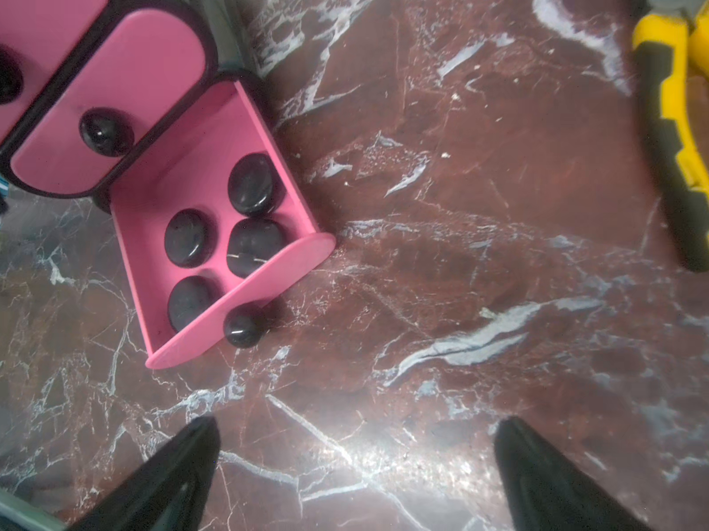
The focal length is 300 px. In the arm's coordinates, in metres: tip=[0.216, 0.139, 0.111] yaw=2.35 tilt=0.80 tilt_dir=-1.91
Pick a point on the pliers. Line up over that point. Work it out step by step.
Pliers: pixel (682, 26)
Where the gripper would land: (424, 387)
Offset right in the picture ≈ 0.140 m
Offset up in the picture ≈ 0.167 m
Picture right, in the arm's axes = (cos(yaw), sin(yaw)) = (cos(2.35), sin(2.35)) = (-0.703, 0.711)
Picture up, in the arm's axes = (-sin(yaw), cos(yaw)) = (-0.711, -0.703)
Move = offset right * picture right + offset up * picture up = 0.140 * (-0.703, 0.711) + 0.167 * (-0.711, -0.703) = (-0.217, -0.018) m
Target = tip + move = (0.216, 0.139) + (-0.217, -0.018) = (-0.001, 0.121) m
Distance to move = sqrt((-0.217)^2 + (-0.018)^2) = 0.218 m
Lined up before the move (within 0.02 m)? 0.218 >= 0.02, so no
